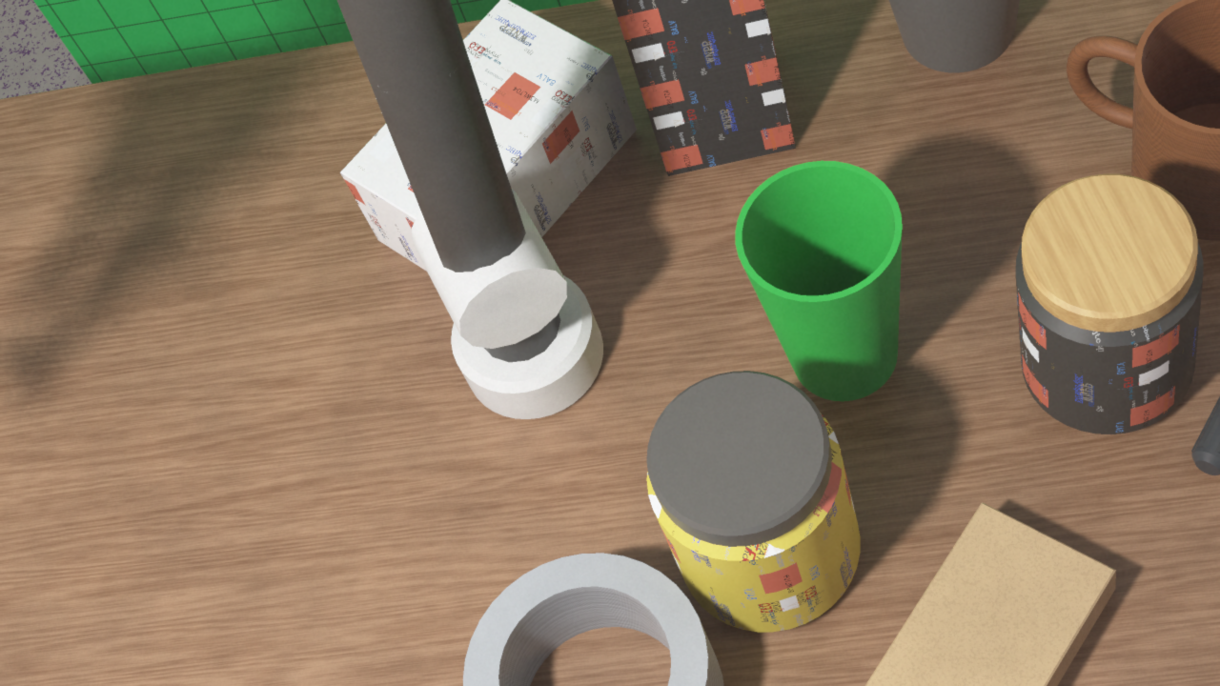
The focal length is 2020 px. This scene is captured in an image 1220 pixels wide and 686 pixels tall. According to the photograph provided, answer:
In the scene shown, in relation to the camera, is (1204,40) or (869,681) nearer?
(869,681)

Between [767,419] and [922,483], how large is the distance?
0.399ft

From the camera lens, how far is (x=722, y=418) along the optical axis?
84.7 cm

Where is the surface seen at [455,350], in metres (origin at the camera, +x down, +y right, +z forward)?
(0.003, -0.075, 0.979)

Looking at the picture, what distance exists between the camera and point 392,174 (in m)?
0.999

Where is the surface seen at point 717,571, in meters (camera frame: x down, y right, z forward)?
(0.096, 0.045, 0.850)

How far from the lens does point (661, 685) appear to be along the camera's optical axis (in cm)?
90.7

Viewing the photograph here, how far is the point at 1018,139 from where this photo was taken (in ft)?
3.318

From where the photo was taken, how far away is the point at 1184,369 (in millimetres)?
892

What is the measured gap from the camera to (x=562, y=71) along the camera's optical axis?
1009 mm

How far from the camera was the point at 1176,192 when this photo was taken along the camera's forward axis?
36.99 inches

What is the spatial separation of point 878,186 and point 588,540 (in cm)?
21.7

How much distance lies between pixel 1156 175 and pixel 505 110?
31.6cm

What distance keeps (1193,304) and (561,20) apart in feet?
1.347

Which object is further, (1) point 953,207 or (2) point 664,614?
(1) point 953,207

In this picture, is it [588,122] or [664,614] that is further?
[588,122]

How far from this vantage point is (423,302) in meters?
1.036
